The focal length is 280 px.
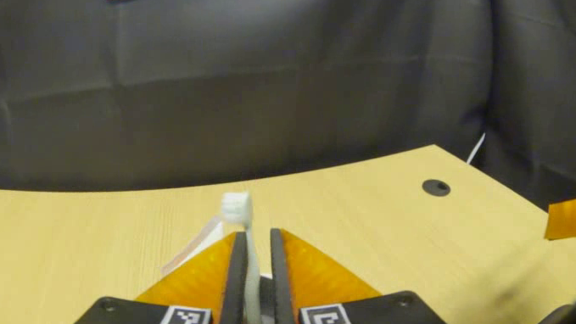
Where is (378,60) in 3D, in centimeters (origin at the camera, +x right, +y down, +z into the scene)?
(22.0, -25.7, 56.1)

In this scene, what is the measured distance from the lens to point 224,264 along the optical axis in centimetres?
11.2

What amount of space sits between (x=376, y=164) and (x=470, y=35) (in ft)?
1.713

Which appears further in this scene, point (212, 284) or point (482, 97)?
point (482, 97)

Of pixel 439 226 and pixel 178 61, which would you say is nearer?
pixel 439 226

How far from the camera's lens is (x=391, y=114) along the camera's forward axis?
24.62 inches

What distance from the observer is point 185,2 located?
409 millimetres

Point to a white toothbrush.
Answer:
(235, 209)

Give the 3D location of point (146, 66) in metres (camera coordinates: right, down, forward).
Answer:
(-0.281, -0.207, 0.447)

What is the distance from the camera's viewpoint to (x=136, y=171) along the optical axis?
0.526 m

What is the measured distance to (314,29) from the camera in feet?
1.599

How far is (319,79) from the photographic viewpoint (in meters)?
0.545

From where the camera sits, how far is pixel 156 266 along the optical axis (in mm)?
327

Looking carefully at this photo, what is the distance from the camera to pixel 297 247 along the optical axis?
0.128 meters

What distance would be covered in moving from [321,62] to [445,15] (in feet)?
1.331

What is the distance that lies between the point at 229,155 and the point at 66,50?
0.456m

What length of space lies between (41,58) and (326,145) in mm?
701

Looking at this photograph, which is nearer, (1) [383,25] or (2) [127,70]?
(2) [127,70]

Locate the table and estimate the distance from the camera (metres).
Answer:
(51, 246), 0.294 metres
